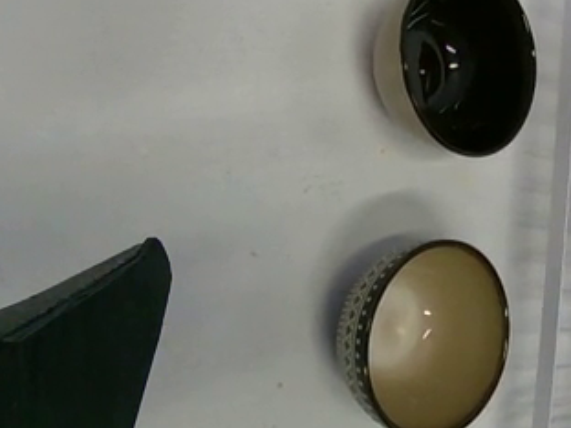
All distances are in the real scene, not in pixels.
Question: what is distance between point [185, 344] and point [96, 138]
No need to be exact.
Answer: About 4 inches, straight-line.

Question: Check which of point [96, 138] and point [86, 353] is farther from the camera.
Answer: Farther: point [96, 138]

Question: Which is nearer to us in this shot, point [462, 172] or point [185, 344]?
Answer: Point [185, 344], by the look of it.

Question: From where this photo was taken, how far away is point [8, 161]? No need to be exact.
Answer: About 13 inches from the camera.

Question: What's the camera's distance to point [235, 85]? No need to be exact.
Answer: The depth is 15 inches.

